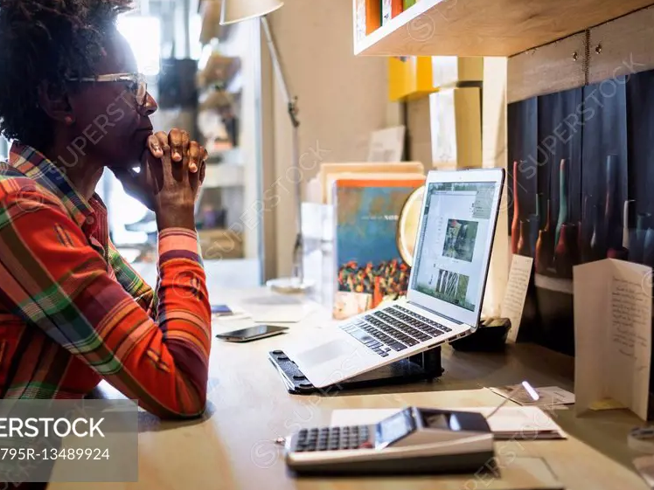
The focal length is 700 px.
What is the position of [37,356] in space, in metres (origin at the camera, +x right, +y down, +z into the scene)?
(-0.41, 0.16, 1.01)

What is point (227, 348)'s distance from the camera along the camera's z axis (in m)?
1.53

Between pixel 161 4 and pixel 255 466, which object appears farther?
pixel 161 4

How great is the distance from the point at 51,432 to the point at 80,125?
475mm

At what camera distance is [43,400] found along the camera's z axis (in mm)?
1012

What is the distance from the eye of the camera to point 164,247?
3.81 ft

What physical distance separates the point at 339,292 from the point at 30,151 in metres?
0.93

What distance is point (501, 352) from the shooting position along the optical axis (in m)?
1.44

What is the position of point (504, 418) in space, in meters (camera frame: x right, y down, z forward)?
(0.25, 0.24, 0.98)

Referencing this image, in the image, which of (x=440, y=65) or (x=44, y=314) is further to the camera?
(x=440, y=65)

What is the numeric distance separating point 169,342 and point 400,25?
0.75 metres

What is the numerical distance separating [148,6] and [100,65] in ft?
10.5

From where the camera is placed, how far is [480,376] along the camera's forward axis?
49.0 inches

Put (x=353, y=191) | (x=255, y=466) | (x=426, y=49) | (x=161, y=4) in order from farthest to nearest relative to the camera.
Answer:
(x=161, y=4), (x=353, y=191), (x=426, y=49), (x=255, y=466)

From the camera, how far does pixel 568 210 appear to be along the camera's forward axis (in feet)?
4.61

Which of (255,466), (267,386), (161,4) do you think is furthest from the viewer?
(161,4)

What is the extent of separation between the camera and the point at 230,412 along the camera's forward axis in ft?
3.51

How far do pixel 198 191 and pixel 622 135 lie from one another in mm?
756

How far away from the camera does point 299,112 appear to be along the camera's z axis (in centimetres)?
272

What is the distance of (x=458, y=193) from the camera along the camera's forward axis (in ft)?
4.50

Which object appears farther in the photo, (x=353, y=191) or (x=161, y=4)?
(x=161, y=4)

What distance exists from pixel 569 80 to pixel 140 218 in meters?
1.96

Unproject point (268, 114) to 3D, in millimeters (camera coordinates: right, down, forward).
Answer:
(-233, -523, 2825)
